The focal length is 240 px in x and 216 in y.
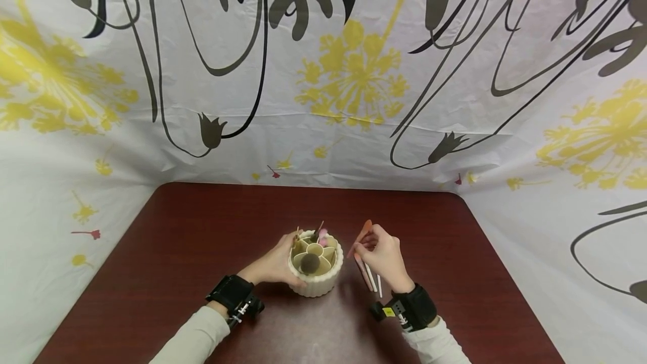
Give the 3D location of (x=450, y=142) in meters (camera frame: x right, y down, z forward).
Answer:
(0.321, -0.108, 0.590)

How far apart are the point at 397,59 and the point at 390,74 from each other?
1.25 inches

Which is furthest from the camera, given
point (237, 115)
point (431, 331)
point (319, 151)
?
point (319, 151)

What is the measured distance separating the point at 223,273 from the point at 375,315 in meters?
0.368

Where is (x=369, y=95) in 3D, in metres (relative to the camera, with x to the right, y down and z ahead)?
(0.106, -0.212, 0.524)

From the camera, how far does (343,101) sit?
550 millimetres

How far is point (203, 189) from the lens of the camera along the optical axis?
0.774 meters

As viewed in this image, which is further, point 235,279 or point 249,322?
point 249,322

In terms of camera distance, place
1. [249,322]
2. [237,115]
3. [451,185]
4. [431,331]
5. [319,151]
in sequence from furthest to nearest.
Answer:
1. [451,185]
2. [319,151]
3. [237,115]
4. [249,322]
5. [431,331]

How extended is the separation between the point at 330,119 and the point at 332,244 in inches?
12.96

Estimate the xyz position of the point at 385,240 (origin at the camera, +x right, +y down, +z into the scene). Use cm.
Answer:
(11.0, 11.3, 40.9)

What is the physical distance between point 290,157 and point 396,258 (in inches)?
16.56

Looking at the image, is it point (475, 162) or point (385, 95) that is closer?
point (385, 95)

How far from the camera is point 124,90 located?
1.576ft

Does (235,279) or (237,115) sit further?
(237,115)

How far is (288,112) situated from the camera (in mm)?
569

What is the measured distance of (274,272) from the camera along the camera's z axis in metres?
0.441

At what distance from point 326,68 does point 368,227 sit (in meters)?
0.369

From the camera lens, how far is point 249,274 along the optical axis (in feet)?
1.418

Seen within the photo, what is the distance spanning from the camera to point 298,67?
1.615 ft

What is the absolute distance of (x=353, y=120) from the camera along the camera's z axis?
22.98 inches

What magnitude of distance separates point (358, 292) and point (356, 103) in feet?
1.591

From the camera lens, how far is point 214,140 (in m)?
0.596
